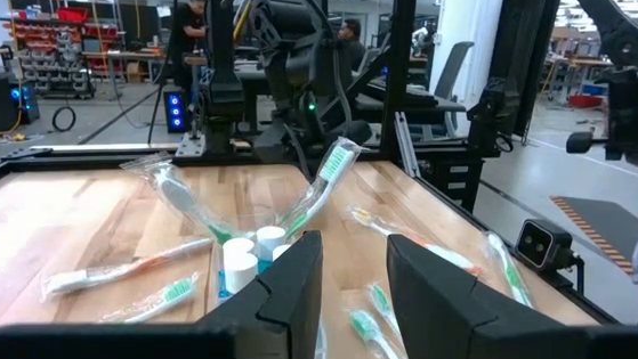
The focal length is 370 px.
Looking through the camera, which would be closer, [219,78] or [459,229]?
[459,229]

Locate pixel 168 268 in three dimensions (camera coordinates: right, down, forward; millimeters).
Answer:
(-169, 100, 413)

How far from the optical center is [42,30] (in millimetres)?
3943

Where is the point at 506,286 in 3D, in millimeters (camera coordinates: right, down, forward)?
(203, 116, 396)

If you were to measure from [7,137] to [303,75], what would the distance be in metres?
4.060

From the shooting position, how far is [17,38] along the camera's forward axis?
3901mm

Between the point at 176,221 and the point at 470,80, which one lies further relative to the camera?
the point at 470,80

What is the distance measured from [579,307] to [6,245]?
2.140 feet

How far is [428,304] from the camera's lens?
74 millimetres

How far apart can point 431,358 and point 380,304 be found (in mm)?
305

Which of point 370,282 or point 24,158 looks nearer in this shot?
point 370,282

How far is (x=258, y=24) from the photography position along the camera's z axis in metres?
0.471

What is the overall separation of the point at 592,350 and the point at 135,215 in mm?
569

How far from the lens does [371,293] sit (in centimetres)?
38.3

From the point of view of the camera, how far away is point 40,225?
0.489 meters

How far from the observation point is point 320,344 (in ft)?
1.046

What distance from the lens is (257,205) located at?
0.570 m

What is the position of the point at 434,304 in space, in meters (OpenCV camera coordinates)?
(0.022, 0.024, 0.071)

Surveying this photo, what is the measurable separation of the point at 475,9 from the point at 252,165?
299.0 cm

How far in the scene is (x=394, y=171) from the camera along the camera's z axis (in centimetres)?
74.4

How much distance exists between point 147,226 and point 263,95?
65.1cm

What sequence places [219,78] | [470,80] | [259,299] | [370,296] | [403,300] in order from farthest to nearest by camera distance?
[470,80] → [219,78] → [370,296] → [403,300] → [259,299]

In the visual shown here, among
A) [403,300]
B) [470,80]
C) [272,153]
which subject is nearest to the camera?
[403,300]
